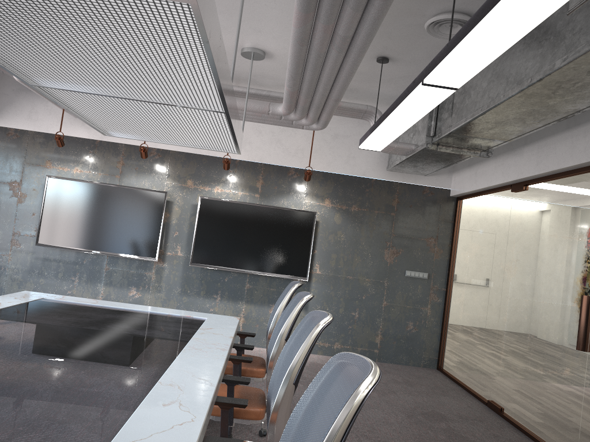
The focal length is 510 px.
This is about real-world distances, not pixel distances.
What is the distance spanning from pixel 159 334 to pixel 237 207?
144 inches

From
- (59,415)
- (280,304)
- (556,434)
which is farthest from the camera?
(556,434)

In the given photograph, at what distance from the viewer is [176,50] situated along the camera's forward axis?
8.14ft

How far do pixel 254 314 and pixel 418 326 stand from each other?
90.3 inches

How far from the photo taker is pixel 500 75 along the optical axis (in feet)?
12.4

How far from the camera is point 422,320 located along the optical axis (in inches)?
282

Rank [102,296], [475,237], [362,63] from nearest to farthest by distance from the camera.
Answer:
1. [362,63]
2. [475,237]
3. [102,296]

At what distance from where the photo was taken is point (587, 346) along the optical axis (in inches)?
159

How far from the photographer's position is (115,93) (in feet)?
11.3

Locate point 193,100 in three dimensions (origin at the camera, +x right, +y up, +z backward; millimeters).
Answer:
(-670, 795, -3366)

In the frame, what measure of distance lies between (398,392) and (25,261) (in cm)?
512

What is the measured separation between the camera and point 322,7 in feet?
9.51

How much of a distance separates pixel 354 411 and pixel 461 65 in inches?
76.8

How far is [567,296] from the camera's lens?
14.4 feet

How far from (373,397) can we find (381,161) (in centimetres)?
332

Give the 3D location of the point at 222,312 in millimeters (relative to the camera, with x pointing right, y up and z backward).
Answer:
(-993, -1254, -7015)

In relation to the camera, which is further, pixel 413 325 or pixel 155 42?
pixel 413 325

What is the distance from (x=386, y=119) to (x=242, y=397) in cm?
218

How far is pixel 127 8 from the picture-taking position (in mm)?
2064

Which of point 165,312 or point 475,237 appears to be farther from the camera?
point 475,237

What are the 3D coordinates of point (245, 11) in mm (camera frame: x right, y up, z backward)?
(-414, 1762, -4298)

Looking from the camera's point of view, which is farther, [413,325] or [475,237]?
[413,325]

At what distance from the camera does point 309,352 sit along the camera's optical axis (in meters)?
2.12
